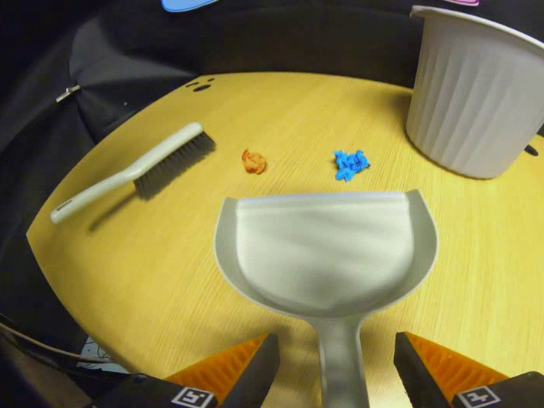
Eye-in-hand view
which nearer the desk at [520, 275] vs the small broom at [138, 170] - the desk
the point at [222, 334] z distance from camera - 19 cm
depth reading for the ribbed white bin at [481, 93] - 16 cm
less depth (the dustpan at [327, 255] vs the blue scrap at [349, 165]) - the dustpan
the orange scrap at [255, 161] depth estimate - 31 cm
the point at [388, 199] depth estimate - 22 cm
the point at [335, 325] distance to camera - 13 cm
